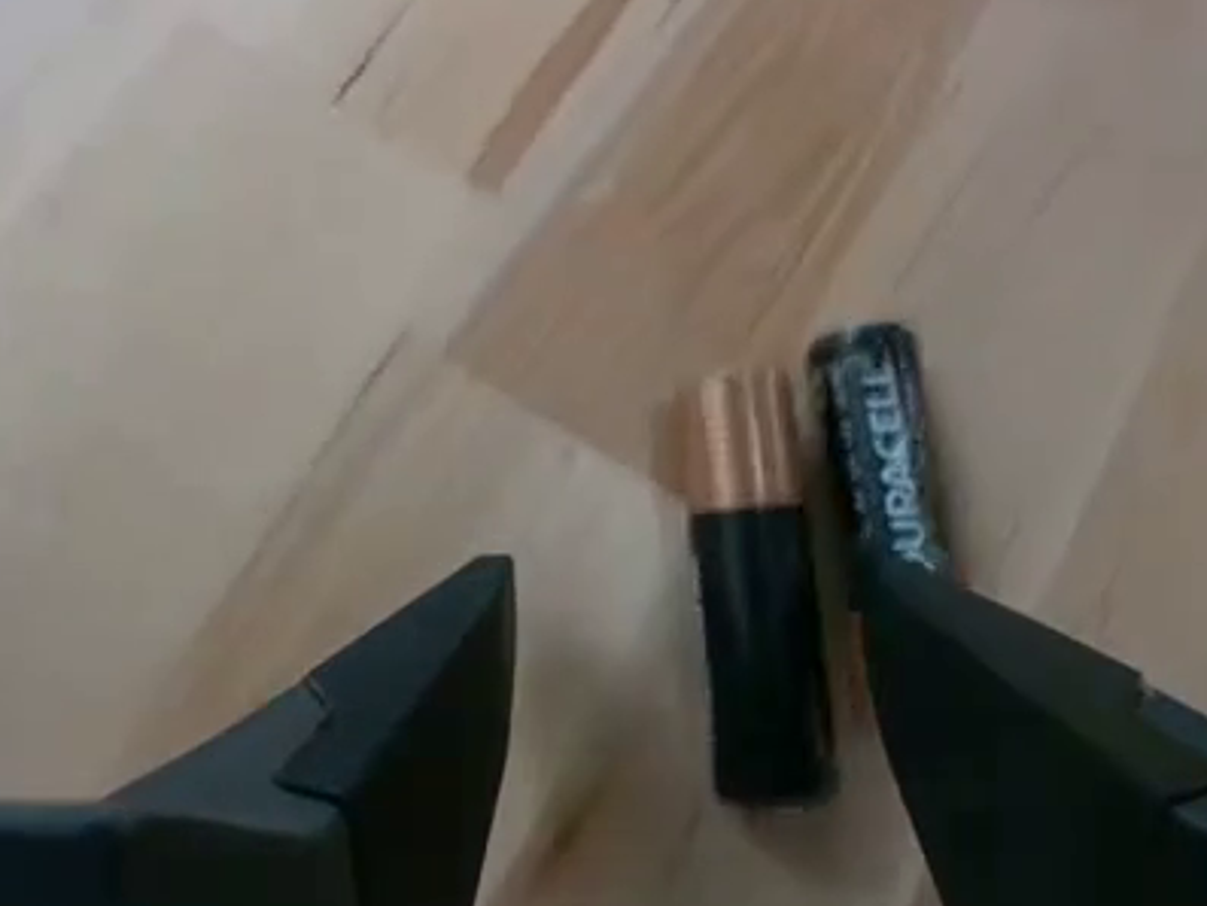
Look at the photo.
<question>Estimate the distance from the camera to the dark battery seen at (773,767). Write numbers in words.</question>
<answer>One hundred seven millimetres</answer>
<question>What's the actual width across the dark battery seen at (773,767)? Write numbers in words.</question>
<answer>Thirteen millimetres</answer>
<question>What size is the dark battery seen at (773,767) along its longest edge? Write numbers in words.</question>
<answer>Forty-nine millimetres</answer>
